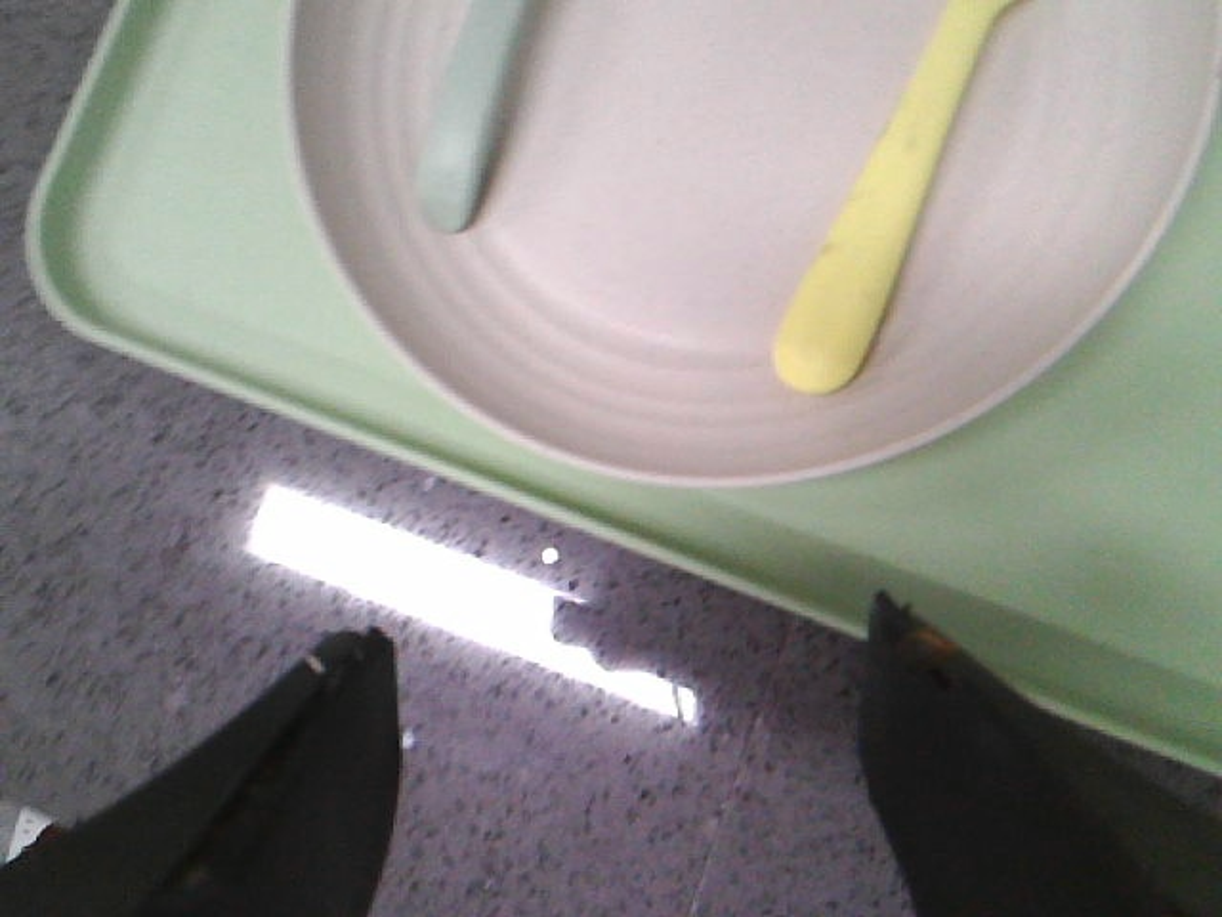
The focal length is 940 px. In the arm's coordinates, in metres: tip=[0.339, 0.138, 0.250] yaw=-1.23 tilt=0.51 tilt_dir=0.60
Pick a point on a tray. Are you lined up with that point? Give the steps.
Tray: pixel (1054, 530)
Spot straight below the gripper: (701, 624)
Offset right in the image ≈ 0.088 m
Offset up in the image ≈ 0.022 m
Image right, in the arm's axes = (cos(yaw), sin(yaw)) = (cos(-1.23), sin(-1.23)) = (0.334, -0.942)
Image up, in the arm's axes = (-sin(yaw), cos(yaw)) = (0.942, 0.334)
Move = offset right × image right + offset up × image up = 0.088 × (0.334, -0.942) + 0.022 × (0.942, 0.334) = (0.050, -0.076) m
Goal = tip + move = (0.339, 0.138) + (0.050, -0.076) = (0.389, 0.062) m
Length of the move = √(0.050² + (-0.076)²) = 0.091 m
Lined up (within 0.02 m)? 0.091 ≥ 0.02, so no
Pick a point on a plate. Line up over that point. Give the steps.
Plate: pixel (684, 148)
Spot straight below the gripper: (701, 624)
Offset right in the image ≈ 0.001 m
Offset up in the image ≈ 0.127 m
Image right, in the arm's axes = (cos(yaw), sin(yaw)) = (cos(-1.23), sin(-1.23)) = (0.334, -0.942)
Image up, in the arm's axes = (-sin(yaw), cos(yaw)) = (0.942, 0.334)
Move = offset right × image right + offset up × image up = 0.001 × (0.334, -0.942) + 0.127 × (0.942, 0.334) = (0.120, 0.041) m
Goal = tip + move = (0.339, 0.138) + (0.120, 0.041) = (0.459, 0.179) m
Length of the move = √(0.120² + 0.041²) = 0.127 m
Lined up already (within 0.02 m)? 0.127 ≥ 0.02, so no
